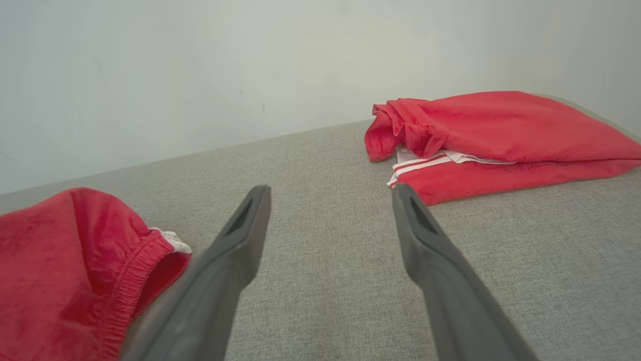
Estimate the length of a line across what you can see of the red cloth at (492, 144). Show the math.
Actual size ≈ 21.4 cm
Opposite edges: (368, 155), (624, 134)
Size in pixels = √((624 - 368)² + (155 - 134)²) = 257 px
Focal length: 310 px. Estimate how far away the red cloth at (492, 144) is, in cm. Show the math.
Depth = focal length × actual size / size in pixels = 310 × 21.4 / 257 = 25.8 cm
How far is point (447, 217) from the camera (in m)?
0.227
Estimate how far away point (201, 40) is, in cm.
49.5
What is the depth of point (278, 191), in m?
0.290
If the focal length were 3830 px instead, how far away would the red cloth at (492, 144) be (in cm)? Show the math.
Depth = focal length × actual size / size in pixels = 3830 × 21.4 / 257 = 318.9 cm
